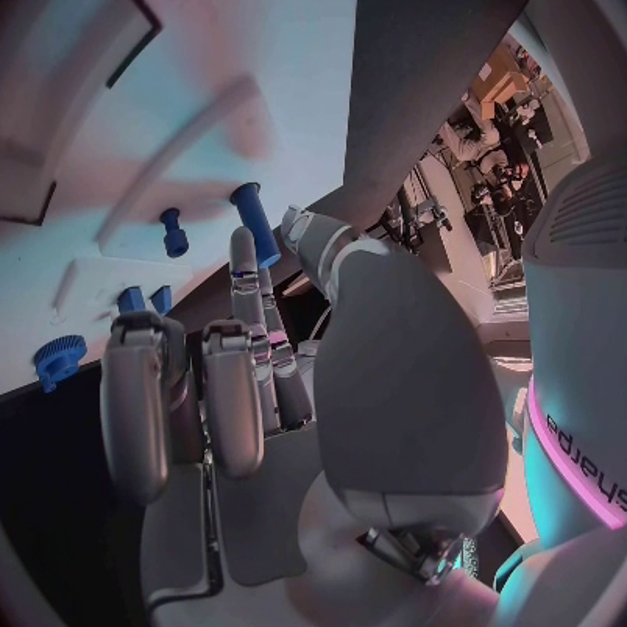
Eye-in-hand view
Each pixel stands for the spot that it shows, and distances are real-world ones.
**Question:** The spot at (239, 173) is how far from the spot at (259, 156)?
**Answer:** roughly 1.4 cm

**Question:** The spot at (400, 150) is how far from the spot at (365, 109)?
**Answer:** roughly 12.2 cm

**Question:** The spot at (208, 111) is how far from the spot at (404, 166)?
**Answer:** roughly 29.2 cm

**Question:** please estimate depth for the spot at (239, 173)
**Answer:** roughly 10.9 cm

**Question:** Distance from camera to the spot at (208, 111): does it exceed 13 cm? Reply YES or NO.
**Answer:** NO

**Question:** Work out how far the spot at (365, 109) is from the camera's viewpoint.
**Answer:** roughly 11.9 cm

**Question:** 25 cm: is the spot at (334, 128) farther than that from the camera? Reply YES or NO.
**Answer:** NO

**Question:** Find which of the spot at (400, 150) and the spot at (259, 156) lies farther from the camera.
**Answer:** the spot at (400, 150)

